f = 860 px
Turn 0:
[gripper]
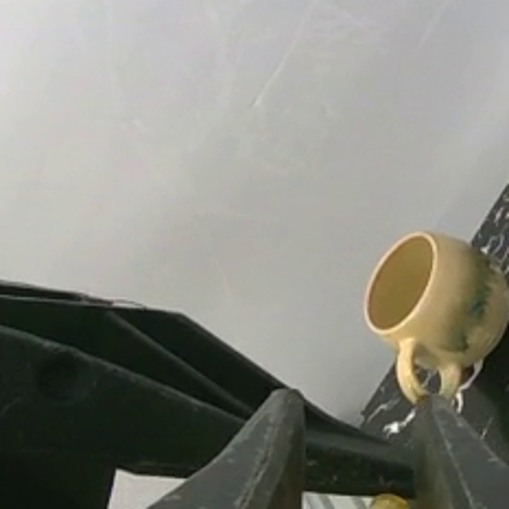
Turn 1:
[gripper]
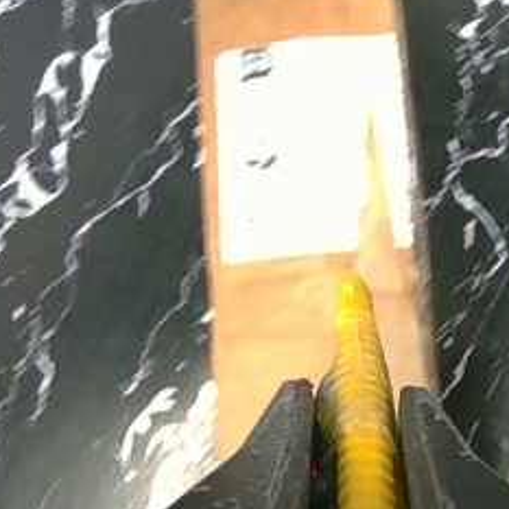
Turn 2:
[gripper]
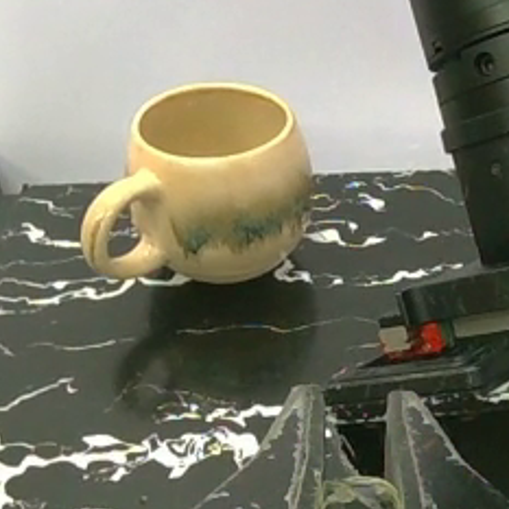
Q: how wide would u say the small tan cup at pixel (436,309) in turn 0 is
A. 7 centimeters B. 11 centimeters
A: B
